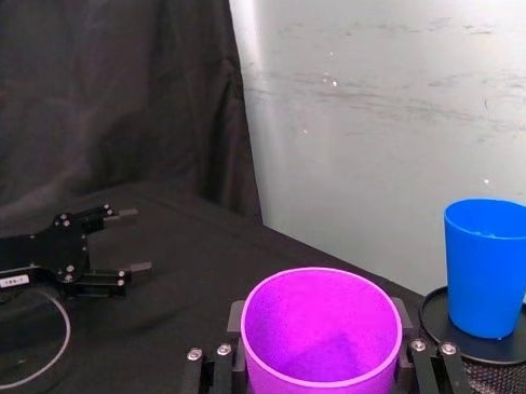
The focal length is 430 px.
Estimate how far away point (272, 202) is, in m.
1.131
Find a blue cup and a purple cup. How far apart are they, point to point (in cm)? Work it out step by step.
Blue cup: at (488, 290), depth ≈ 27.1 cm
Purple cup: at (321, 328), depth ≈ 16.8 cm
Offset across the image ≈ 11.6 cm
Depth offset = 27.1 - 16.8 = 10.3 cm
Total distance = √(offset across the image² + depth offset²) = √(11.6² + 10.3²) = 15.5 cm
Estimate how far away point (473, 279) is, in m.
0.273
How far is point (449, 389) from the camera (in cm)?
12.7
